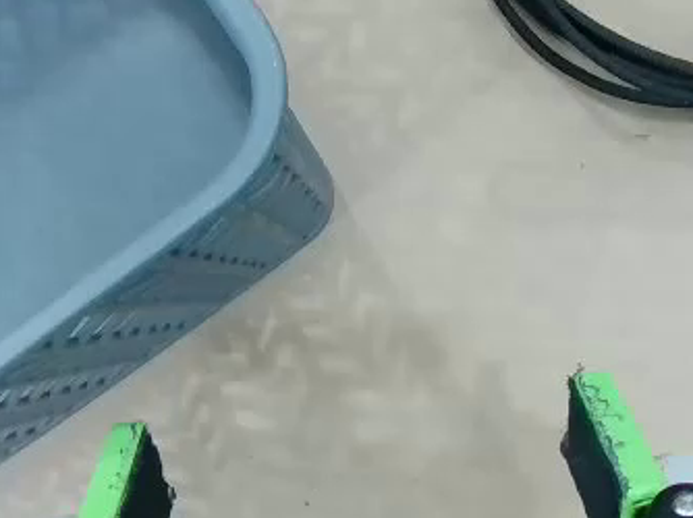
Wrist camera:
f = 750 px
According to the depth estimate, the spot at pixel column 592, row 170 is 242 millimetres from the camera.
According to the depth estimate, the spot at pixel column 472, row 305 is 246 millimetres from the camera.
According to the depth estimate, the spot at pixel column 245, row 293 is 257 millimetres from the camera.
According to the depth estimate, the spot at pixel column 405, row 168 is 251 millimetres from the camera.
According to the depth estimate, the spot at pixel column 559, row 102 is 244 millimetres from the camera.
